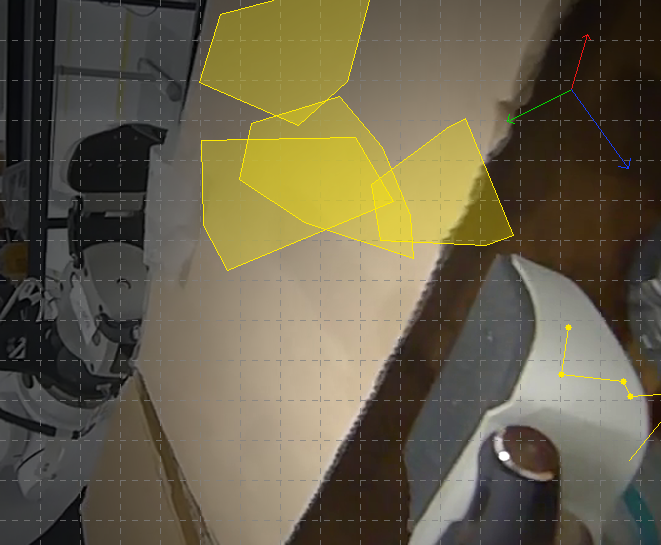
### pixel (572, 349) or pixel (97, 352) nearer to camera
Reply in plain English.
In the comparison between pixel (572, 349) and pixel (97, 352), the closer to the camera is pixel (572, 349).

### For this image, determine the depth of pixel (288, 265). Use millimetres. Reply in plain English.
The scene depth at pixel (288, 265) is 164mm.

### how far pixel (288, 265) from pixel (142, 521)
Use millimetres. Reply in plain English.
distance from pixel (288, 265) to pixel (142, 521) is roughly 144mm

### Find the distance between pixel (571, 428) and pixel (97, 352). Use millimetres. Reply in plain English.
The estimated distance from pixel (97, 352) to pixel (571, 428) is 284mm.

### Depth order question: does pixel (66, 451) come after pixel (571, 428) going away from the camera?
Yes.

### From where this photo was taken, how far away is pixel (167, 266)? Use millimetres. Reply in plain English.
The distance between the lens and pixel (167, 266) is 220mm.

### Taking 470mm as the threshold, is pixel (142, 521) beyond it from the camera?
No.

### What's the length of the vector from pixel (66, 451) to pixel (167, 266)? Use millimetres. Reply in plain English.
Measured in 3D, the distance from pixel (66, 451) to pixel (167, 266) is 230mm.

